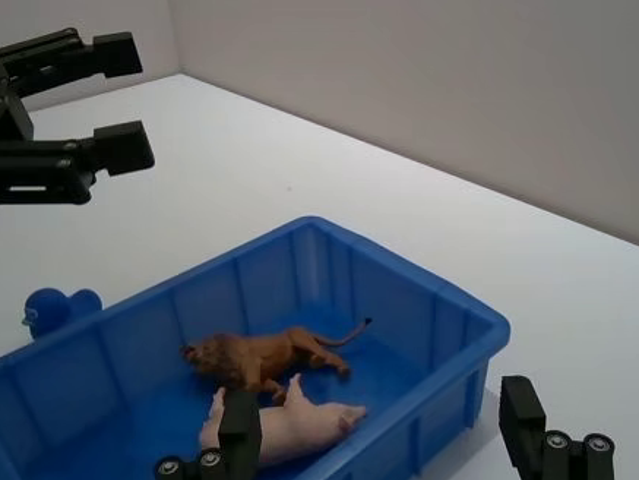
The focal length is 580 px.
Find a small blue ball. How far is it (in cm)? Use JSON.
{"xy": [53, 309], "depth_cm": 39.5}
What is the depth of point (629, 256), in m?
0.486
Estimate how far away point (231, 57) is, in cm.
85.7
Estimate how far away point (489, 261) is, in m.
0.488
